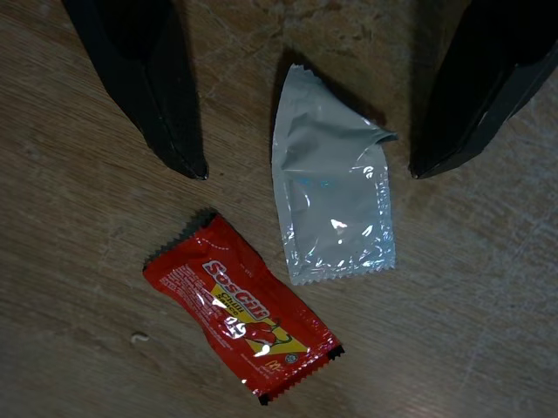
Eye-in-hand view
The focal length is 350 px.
How much jaw opening does the red sauce packet at (260, 328) require?
A) 0.022 metres
B) 0.058 metres
C) 0.035 metres
D) 0.013 metres
C)
depth of the red sauce packet at (260, 328)
A) 0.124 metres
B) 0.193 metres
C) 0.464 metres
D) 0.299 metres
A)
